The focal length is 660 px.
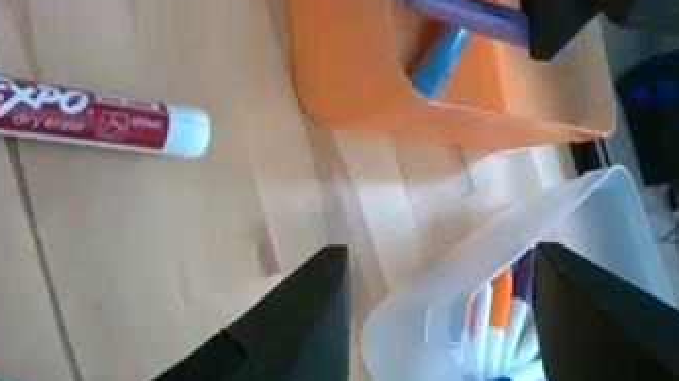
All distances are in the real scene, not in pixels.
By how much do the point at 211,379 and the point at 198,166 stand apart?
19.6 centimetres

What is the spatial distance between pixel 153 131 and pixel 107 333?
0.07 m

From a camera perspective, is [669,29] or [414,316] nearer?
[669,29]

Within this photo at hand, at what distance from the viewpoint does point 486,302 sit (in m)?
0.34

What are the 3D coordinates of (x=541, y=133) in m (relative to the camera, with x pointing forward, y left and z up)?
(0.327, -0.102, 0.029)

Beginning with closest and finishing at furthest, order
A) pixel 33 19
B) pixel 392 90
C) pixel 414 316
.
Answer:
pixel 33 19 < pixel 392 90 < pixel 414 316

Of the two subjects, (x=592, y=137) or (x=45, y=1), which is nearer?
(x=45, y=1)

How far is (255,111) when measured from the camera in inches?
11.03

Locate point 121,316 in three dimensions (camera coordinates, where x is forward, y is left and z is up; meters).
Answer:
(0.226, 0.071, -0.041)

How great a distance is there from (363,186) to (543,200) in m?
0.11

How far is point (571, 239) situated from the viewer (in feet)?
1.35

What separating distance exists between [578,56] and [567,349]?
32.6 cm

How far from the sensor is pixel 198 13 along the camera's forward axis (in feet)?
0.88

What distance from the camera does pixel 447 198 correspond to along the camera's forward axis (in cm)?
35.6

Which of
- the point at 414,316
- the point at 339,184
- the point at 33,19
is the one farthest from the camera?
the point at 339,184

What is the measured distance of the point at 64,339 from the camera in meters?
0.21

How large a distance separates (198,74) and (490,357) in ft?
0.65

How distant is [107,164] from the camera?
0.23 m

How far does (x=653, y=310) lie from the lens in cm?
8.0

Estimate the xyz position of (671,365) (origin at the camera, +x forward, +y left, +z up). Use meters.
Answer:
(0.067, -0.035, -0.018)

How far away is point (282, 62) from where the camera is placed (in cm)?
29.5

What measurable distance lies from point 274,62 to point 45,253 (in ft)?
0.41
